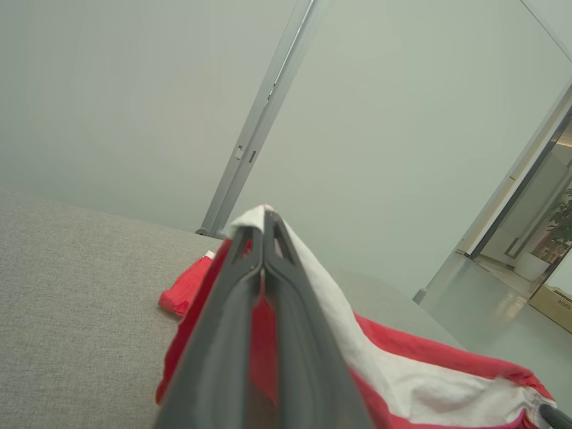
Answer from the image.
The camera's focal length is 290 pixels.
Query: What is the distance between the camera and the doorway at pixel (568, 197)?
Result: The range from the camera to the doorway at pixel (568, 197) is 3.154 metres.
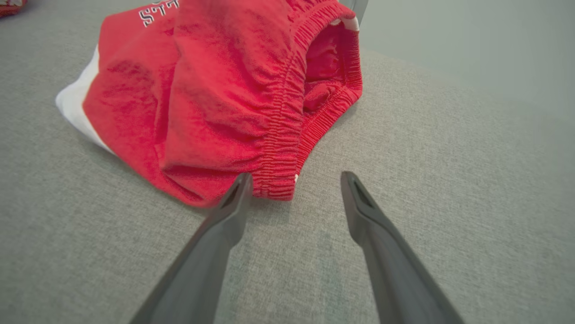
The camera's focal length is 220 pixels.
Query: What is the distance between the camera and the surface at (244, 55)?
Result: The range from the camera to the surface at (244, 55) is 0.110 metres.
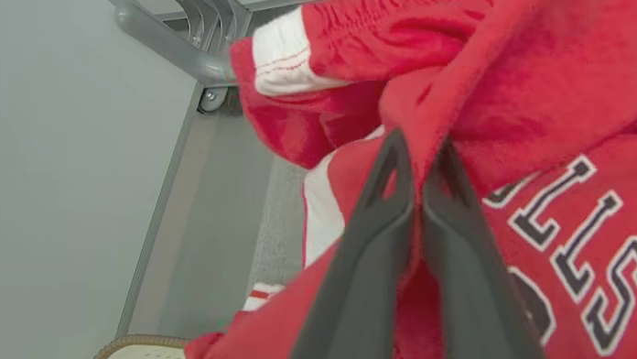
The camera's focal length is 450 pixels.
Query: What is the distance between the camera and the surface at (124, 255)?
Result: The range from the camera to the surface at (124, 255) is 0.601 metres.
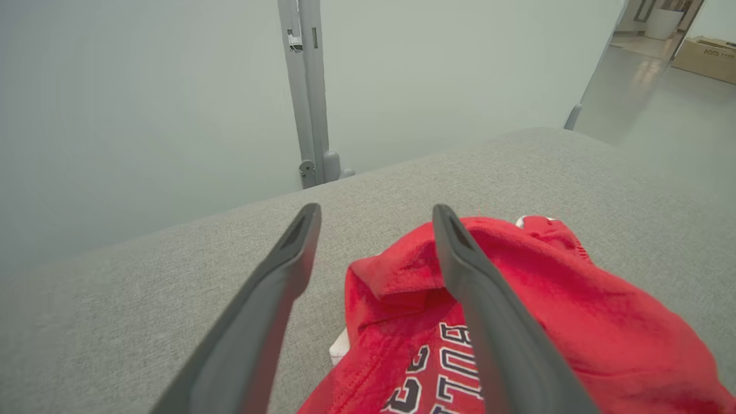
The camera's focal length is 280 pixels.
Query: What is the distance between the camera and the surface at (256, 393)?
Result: The range from the camera to the surface at (256, 393) is 0.060 metres.
